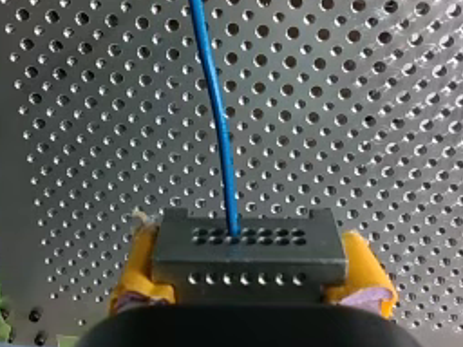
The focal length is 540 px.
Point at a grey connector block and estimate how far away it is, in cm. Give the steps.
Pixel: (246, 246)
Endpoints: (151, 255), (344, 255)
Span in pixels = 344 − 151 = 193 px
Actual span ≈ 4.5 cm
Distance from the camera = focal length × actual span / span in pixels = 540 × 4.5 / 193 = 12.6 cm
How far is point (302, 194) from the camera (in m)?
0.421
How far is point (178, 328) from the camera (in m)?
0.088
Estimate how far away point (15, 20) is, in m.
0.367
